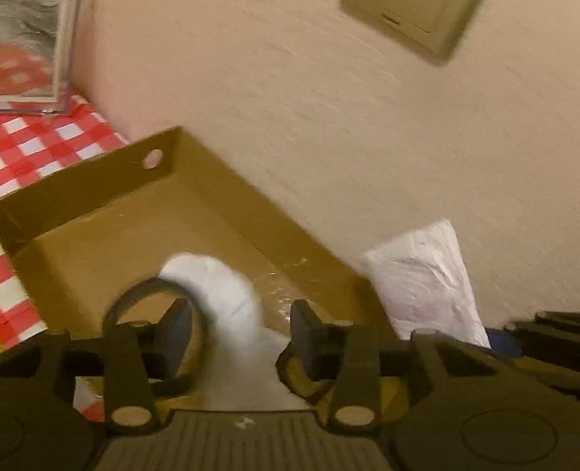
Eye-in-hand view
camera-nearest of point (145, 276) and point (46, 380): point (46, 380)
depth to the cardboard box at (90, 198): 0.319 m
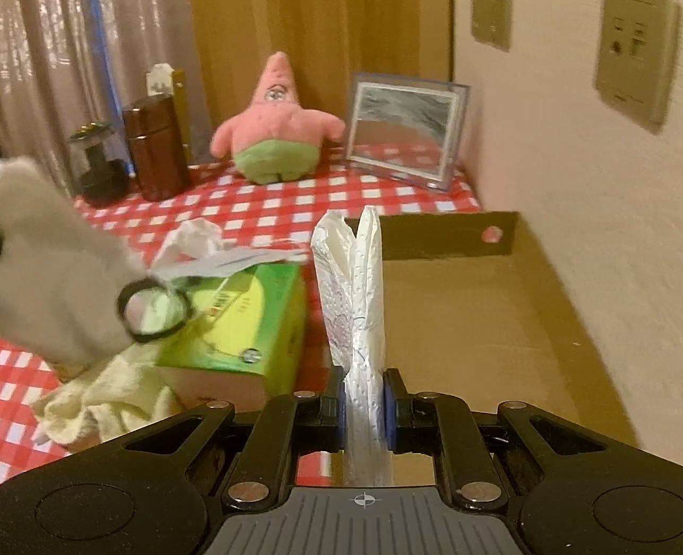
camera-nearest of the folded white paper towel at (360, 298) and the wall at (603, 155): the folded white paper towel
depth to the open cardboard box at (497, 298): 0.412 m
